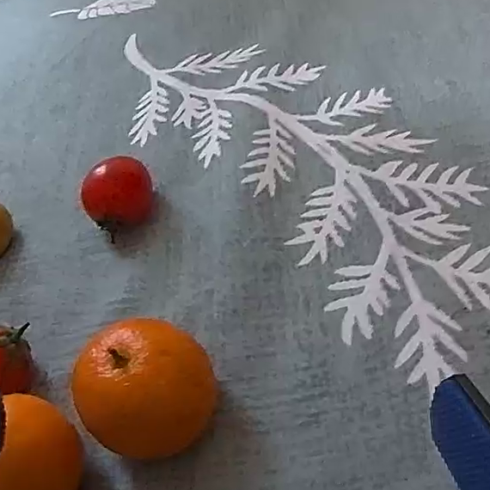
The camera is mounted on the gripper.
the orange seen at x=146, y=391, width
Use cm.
My estimate is 3.9 cm.
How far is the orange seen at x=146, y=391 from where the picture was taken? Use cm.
12.8 cm.
